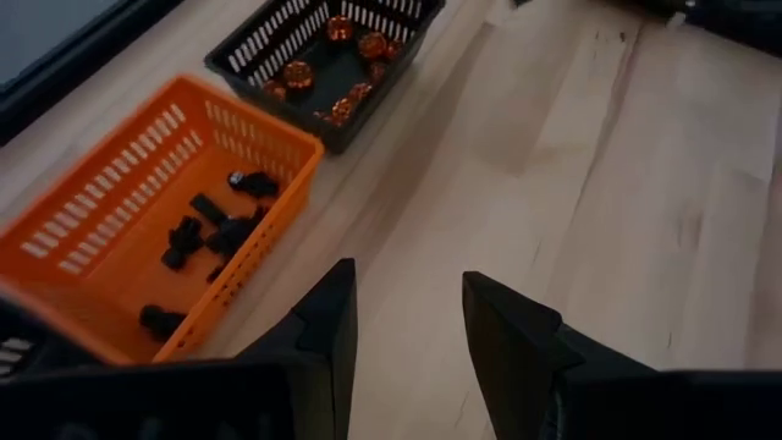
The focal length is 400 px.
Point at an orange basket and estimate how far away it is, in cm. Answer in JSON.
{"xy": [86, 274], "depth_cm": 24.2}
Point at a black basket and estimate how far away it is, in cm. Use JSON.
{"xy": [281, 36], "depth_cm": 31.4}
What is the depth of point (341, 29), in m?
0.350
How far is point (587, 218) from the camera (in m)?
0.297
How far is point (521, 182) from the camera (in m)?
0.307
